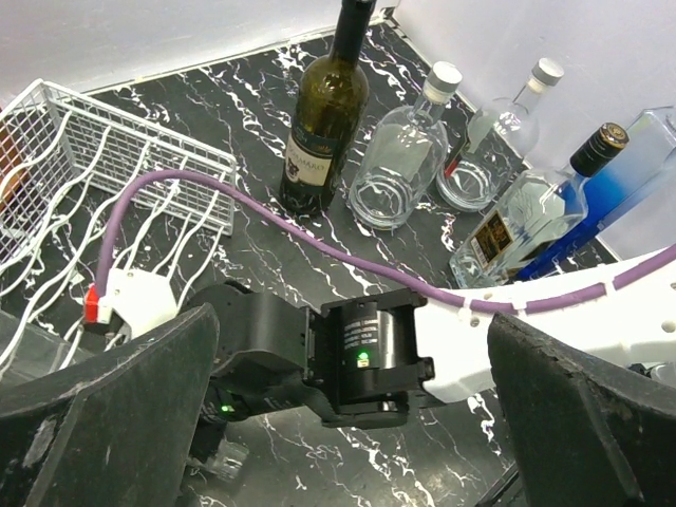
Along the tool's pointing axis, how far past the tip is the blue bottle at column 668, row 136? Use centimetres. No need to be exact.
Around 29 cm.

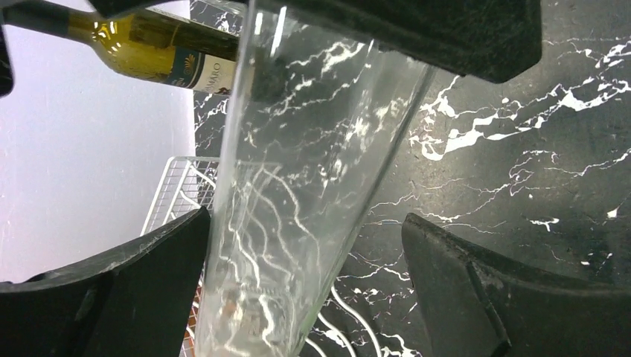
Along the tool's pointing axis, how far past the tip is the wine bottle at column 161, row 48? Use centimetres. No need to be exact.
Around 23 cm.

